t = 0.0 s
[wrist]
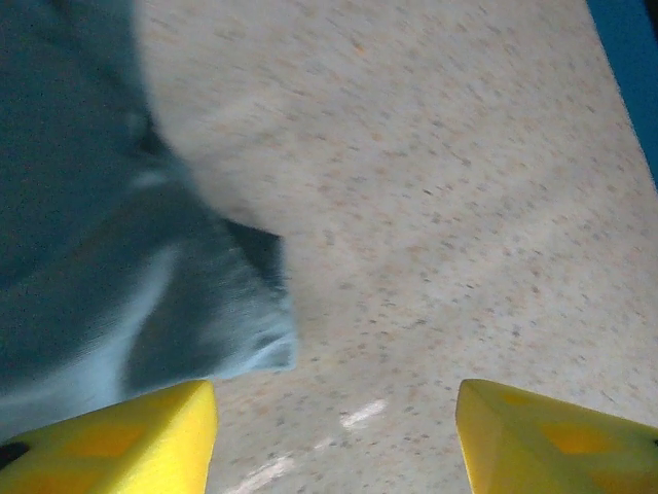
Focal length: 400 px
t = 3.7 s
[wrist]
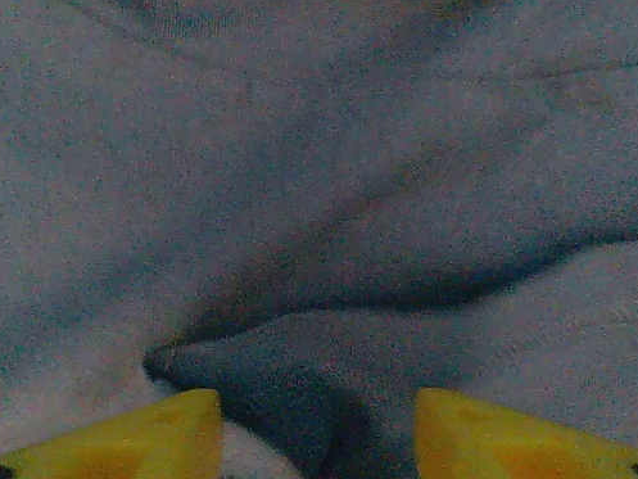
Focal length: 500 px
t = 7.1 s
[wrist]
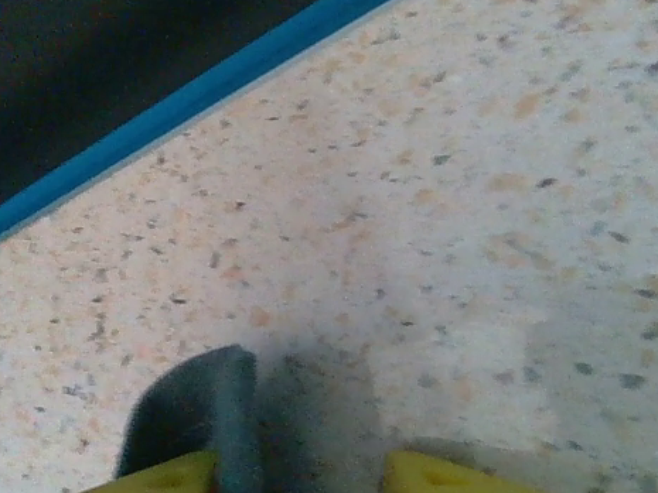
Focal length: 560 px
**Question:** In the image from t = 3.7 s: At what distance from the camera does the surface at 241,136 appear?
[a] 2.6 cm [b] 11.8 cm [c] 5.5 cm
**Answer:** b

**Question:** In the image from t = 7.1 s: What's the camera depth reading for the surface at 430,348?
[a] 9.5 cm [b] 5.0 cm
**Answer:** a

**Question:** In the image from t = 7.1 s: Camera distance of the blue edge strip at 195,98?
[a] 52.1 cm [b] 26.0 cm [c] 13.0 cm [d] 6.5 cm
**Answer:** c

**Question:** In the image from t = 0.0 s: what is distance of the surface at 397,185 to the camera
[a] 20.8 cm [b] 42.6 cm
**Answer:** a

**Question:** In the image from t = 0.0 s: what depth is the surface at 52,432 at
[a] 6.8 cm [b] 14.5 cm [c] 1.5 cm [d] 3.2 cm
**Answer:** a

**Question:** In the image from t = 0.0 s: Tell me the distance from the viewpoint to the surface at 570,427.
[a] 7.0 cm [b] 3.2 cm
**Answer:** a

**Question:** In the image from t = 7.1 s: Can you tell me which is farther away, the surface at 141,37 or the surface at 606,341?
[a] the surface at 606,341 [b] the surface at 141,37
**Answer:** b

